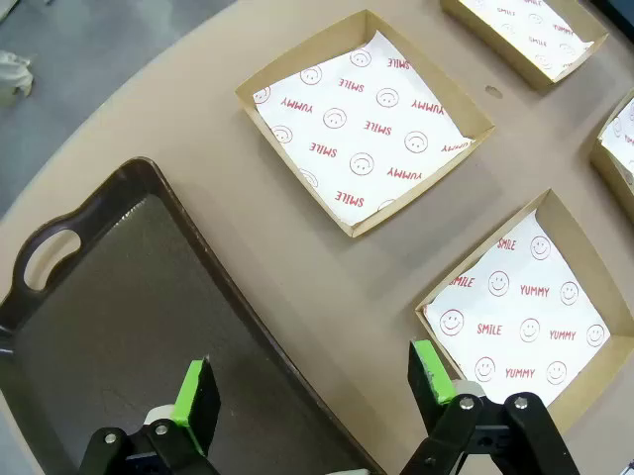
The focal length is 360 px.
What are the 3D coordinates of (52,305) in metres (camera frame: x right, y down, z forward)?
(-0.242, 0.058, 0.264)

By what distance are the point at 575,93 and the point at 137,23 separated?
151.3 cm

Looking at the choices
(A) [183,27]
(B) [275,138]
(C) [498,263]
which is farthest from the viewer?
(A) [183,27]

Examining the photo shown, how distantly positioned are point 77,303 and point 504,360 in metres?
0.346

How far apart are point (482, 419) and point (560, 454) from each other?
0.029m

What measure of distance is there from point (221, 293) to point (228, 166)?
0.316 ft

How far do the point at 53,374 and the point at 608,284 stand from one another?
1.541 feet

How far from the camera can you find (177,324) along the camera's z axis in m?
0.248

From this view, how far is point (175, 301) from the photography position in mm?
251

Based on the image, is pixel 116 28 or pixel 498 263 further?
pixel 116 28

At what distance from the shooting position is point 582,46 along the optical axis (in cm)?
25.3

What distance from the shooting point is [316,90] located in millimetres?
269

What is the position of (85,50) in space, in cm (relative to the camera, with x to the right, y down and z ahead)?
(-98.8, -82.1, 115.3)

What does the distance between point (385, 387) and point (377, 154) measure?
16.6 centimetres

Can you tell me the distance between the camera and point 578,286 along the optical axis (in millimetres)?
224

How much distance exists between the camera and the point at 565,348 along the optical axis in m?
0.218

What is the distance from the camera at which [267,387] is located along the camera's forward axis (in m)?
0.234

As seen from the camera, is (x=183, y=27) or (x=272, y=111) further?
(x=183, y=27)

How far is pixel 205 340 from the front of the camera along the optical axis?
24.4cm

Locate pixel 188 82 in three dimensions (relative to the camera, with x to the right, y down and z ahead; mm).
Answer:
(-114, -143, 285)

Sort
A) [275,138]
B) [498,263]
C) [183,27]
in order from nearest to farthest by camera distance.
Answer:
[498,263], [275,138], [183,27]

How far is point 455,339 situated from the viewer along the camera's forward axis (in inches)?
9.03

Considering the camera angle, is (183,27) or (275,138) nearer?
(275,138)
